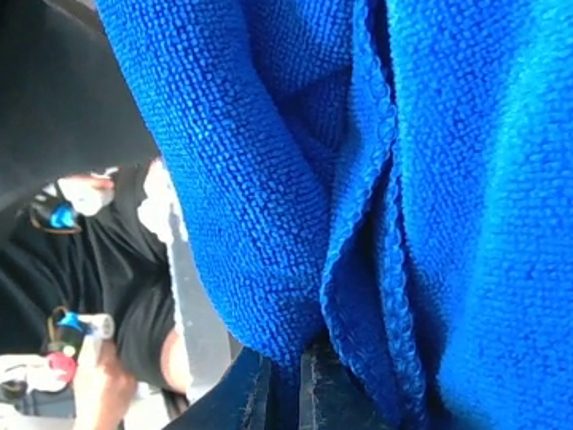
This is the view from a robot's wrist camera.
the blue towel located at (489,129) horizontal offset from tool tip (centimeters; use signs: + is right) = +3
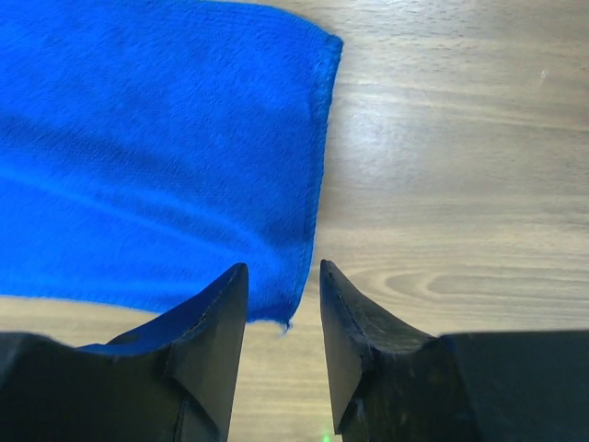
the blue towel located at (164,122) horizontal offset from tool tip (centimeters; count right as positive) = -4
